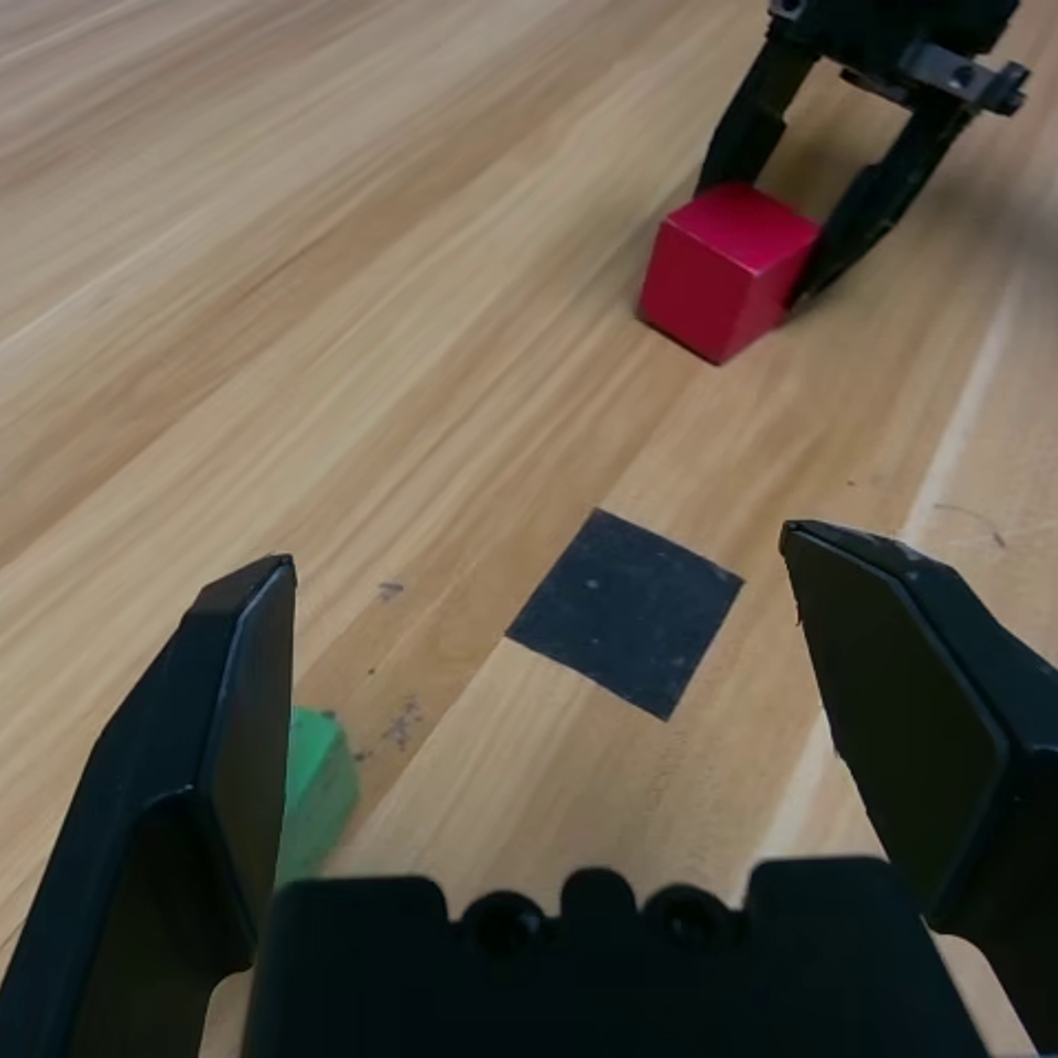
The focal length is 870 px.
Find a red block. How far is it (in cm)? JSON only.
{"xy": [730, 252], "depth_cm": 28.7}
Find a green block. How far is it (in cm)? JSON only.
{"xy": [325, 787], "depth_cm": 19.3}
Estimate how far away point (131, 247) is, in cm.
36.3
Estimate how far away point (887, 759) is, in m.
0.097
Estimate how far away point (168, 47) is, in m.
0.461
